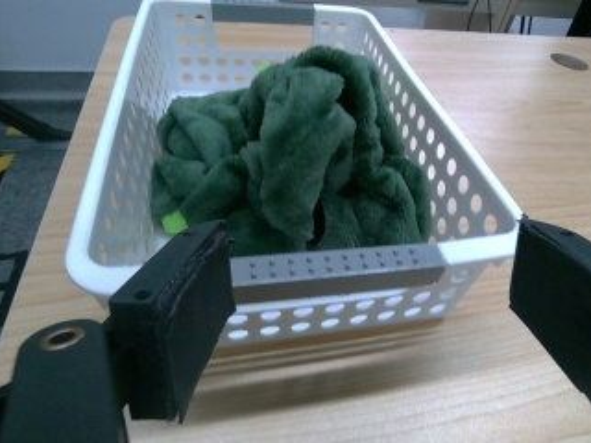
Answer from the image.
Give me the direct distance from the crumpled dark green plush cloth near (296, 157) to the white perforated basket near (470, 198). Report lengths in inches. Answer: Estimated: 3 inches.
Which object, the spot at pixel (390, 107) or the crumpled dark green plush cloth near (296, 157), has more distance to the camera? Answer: The spot at pixel (390, 107) is farther.
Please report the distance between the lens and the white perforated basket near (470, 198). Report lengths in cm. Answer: Its depth is about 19 centimeters.
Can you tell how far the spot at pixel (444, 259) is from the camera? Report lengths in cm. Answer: The spot at pixel (444, 259) sits about 14 centimeters away.
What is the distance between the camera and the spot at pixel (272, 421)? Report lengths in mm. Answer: 175 millimeters or so.
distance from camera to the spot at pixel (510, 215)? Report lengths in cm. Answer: It's about 16 centimeters away.
